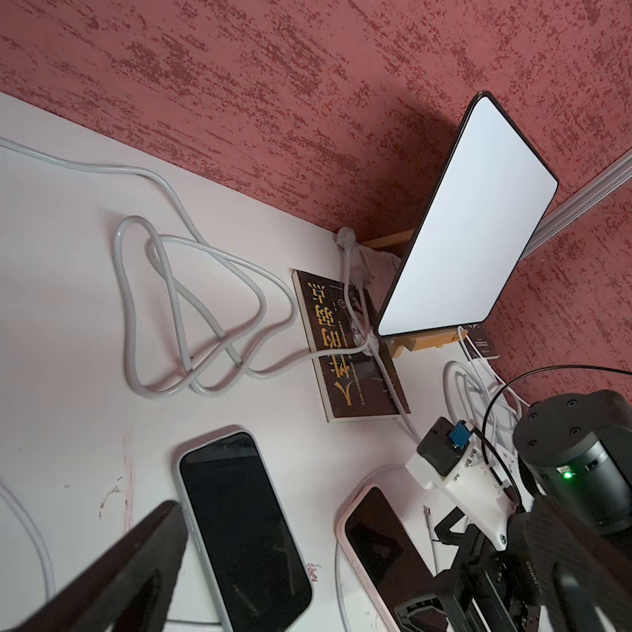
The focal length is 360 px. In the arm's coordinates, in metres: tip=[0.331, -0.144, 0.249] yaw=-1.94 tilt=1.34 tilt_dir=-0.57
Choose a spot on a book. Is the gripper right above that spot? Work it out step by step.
Book: pixel (342, 392)
Going straight down, the gripper lands at: (118, 623)
Gap right in the picture ≈ 0.157 m
Gap up in the picture ≈ 0.217 m
Picture right, in the arm's axes = (cos(yaw), sin(yaw)) = (cos(-1.94), sin(-1.94)) = (-0.361, -0.933)
Picture up, in the arm's axes = (-sin(yaw), cos(yaw)) = (0.933, -0.361)
Move = gap right * picture right + gap up * picture up = 0.157 * (-0.361, -0.933) + 0.217 * (0.933, -0.361) = (0.146, -0.225) m
New position = tip + move = (0.331, -0.144) + (0.146, -0.225) = (0.477, -0.369) m
Distance to move = sqrt(0.146^2 + (-0.225)^2) = 0.268 m
Lined up (within 0.02 m)? 0.268 >= 0.02, so no
